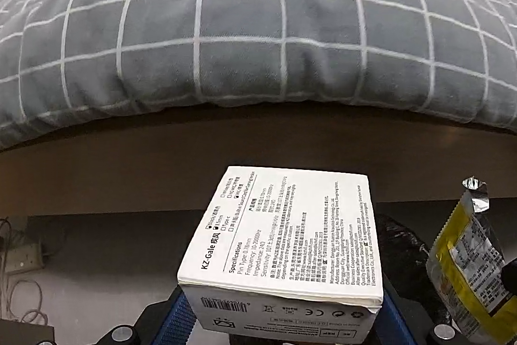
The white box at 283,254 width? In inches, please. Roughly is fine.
3 inches
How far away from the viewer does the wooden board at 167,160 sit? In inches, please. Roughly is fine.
10 inches
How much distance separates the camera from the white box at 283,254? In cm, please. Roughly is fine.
10 centimeters
